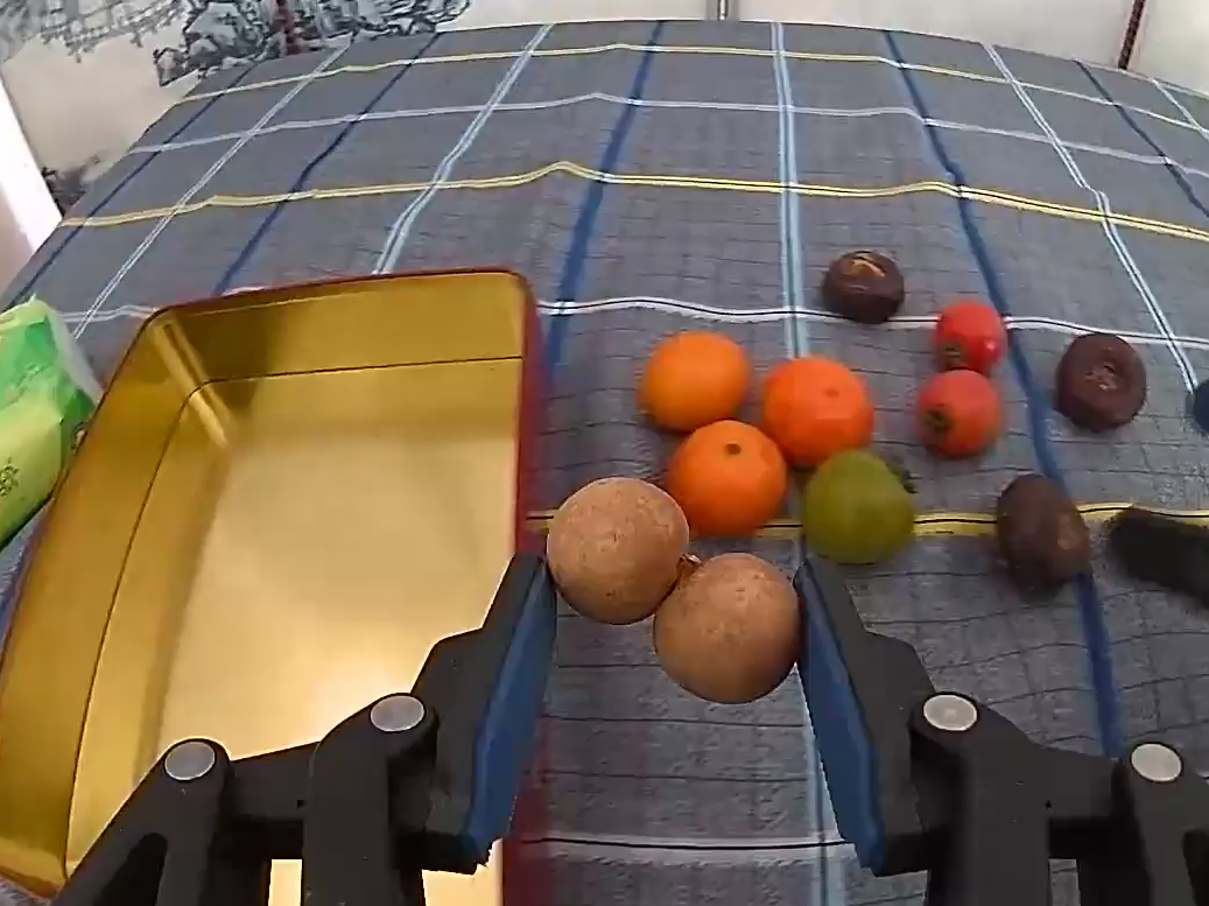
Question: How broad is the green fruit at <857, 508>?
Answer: about 35mm

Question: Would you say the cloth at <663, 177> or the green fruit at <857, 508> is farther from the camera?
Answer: the cloth

